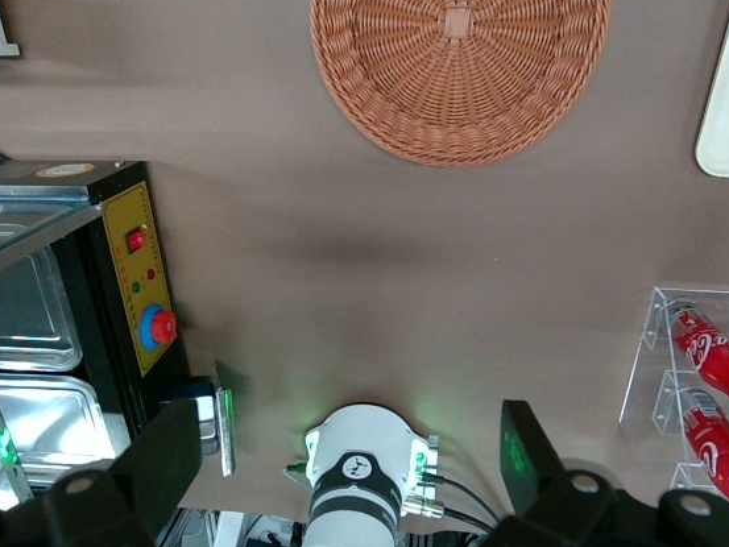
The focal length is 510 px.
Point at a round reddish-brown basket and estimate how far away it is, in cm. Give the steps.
Pixel: (460, 29)
Edge pixels: (314, 43), (603, 43)
Size in the image = 603 − 314 = 289 px
Actual size ≈ 28.8 cm
Depth = focal length × actual size / size in the image = 510 × 28.8 / 289 = 50.8 cm
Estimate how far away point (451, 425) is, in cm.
76.9
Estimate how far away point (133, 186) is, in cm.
61.7
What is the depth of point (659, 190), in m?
0.605
